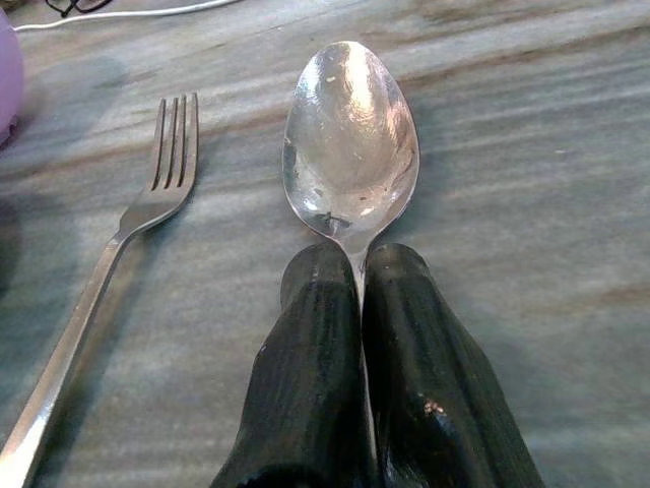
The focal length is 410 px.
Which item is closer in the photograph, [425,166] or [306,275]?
[306,275]

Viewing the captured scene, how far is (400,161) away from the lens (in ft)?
0.419

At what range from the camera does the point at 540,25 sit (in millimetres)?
161

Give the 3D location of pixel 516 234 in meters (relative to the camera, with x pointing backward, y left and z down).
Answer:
(-0.107, -0.051, -0.001)

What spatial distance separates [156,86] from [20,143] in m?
0.082

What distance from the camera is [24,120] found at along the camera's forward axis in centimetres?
24.4

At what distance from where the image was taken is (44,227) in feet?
0.542

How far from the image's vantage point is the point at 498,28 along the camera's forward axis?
168 mm

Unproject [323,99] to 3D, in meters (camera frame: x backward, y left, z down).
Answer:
(-0.130, 0.000, -0.044)

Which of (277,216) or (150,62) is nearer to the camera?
(277,216)

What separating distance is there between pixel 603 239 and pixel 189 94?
0.619ft

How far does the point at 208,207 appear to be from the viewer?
0.471 feet

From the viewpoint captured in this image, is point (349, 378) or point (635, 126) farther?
point (635, 126)

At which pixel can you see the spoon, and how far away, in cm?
(350, 142), 12.8 cm

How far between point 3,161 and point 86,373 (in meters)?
0.167

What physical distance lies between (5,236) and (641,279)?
0.218 meters

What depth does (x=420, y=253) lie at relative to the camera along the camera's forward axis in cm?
11.1

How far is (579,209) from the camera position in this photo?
0.351 feet
